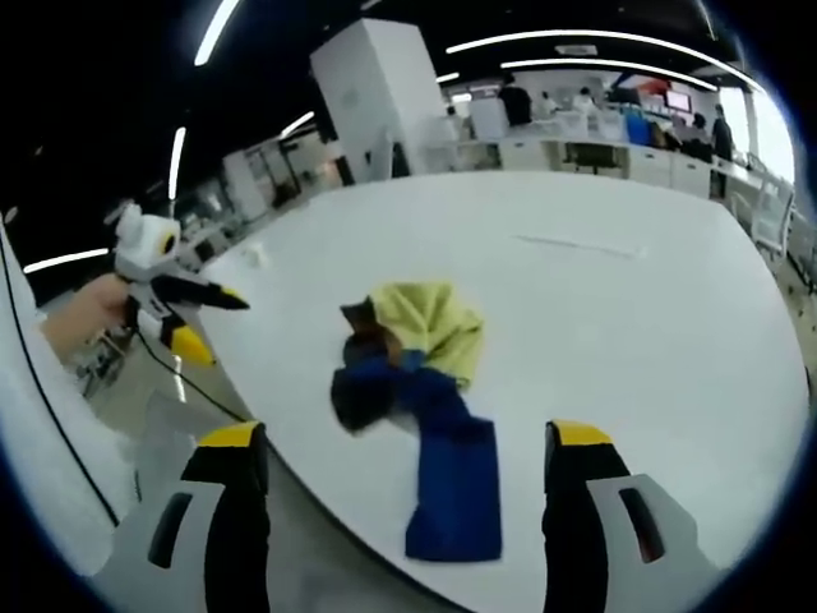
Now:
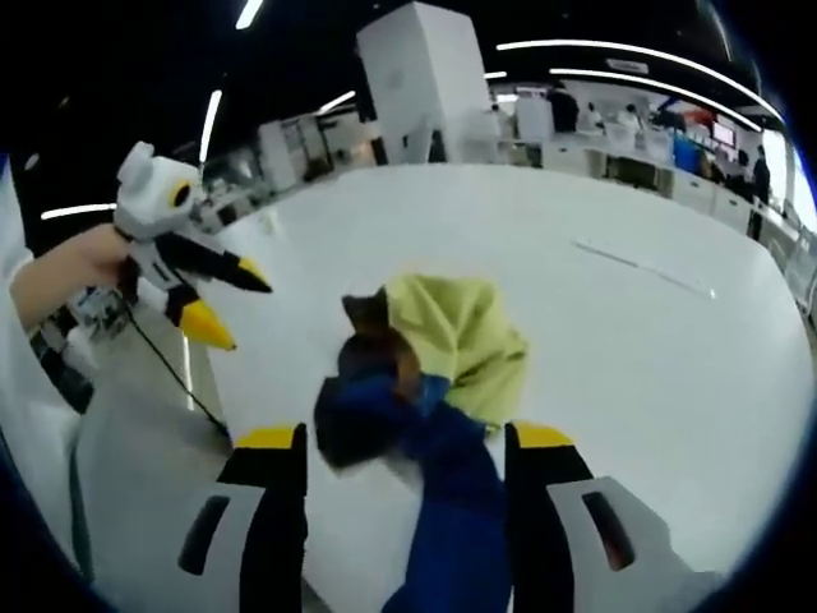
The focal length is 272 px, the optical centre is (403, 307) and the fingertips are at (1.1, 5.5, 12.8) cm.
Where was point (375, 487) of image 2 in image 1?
[383, 439]
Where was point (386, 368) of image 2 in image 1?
[379, 352]
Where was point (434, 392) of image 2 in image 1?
[414, 361]
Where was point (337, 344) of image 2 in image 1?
[340, 343]
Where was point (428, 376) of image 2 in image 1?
[408, 350]
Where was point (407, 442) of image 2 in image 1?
[402, 399]
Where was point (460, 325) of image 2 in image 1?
[428, 314]
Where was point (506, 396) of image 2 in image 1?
[468, 359]
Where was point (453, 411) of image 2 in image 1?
[431, 371]
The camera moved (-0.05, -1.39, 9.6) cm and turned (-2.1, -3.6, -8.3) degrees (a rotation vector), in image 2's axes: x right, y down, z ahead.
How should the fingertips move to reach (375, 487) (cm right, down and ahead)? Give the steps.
In image 1: (383, 439)
Lens distortion: too large to triangulate
Depth ~ 18.4 cm
Right of the camera ~ -2.3 cm
Down from the camera ~ 14.5 cm
From the fingertips = (right, down, depth) - fingertips = (-2.3, 14.5, 18.4) - (1.1, 5.5, 12.8) = (-3.4, 9.0, 5.6) cm
Between the fingers? no
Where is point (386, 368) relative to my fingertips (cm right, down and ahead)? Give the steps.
In image 1: (379, 352)
Lens distortion: small
With the camera's turn undone = (379, 352) rotated by (2.1, 3.6, 8.3) degrees = (391, 339)
Parallax in y = 339 - 368 = -29 px
Pixels from centre = 339 - 307 = 32 px
Depth = (focal length * move down - pixels from centre * move ahead) / parallax = (272 * (-1.39) - 32 * 9.6) / (-29) = (-378.08 - 307.2) / (-29) = -685.28 / (-29) = 23.6 cm
Right of the camera ~ -1.6 cm
Down from the camera ~ 5.4 cm
From the fingertips = (right, down, depth) - fingertips = (-1.6, 5.4, 23.6) - (1.1, 5.5, 12.8) = (-2.7, -0.1, 10.8) cm
Between the fingers? no
